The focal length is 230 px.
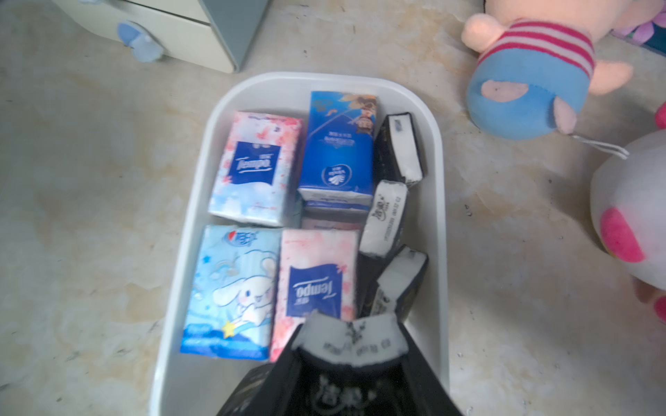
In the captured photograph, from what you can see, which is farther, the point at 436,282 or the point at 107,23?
the point at 107,23

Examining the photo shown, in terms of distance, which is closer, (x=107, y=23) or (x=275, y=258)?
(x=275, y=258)

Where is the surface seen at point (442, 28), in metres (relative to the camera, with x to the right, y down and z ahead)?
(0.114, -0.183, 0.261)

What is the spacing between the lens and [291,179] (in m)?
0.16

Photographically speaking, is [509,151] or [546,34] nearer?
[546,34]

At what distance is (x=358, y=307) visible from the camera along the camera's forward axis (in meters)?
0.15

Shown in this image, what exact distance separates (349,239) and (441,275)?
0.193 ft

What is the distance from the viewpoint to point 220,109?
16.8cm

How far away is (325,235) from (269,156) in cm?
6.4

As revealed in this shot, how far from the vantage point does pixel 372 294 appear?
5.51 inches

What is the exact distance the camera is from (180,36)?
20.8 cm

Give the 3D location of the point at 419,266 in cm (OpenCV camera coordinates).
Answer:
(4.9, 3.6, 14.5)

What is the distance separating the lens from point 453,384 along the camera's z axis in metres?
0.19

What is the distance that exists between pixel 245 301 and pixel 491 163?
0.24 metres

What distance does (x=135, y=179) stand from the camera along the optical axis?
0.22 metres

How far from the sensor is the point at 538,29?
183mm

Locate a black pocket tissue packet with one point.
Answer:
(348, 346)

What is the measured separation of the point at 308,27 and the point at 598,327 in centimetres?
38.4
